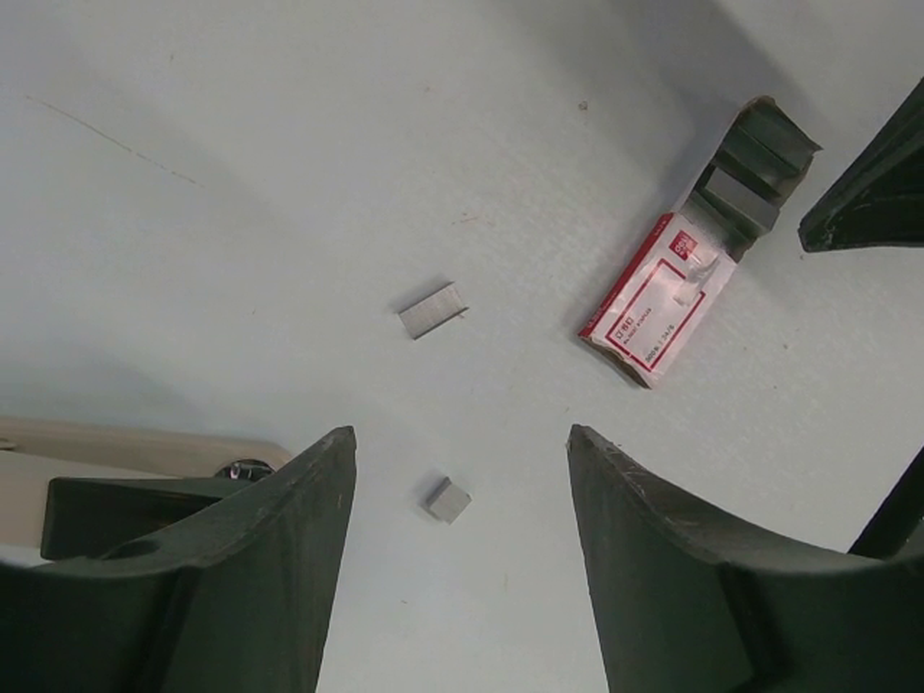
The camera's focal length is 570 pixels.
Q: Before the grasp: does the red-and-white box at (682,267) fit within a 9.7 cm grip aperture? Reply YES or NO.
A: YES
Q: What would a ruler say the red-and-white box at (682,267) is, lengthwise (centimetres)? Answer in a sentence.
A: The true length of the red-and-white box at (682,267), not its pixel size, is 6.6 cm.
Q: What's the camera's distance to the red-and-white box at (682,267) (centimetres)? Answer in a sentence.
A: The range from the camera to the red-and-white box at (682,267) is 23.5 cm.
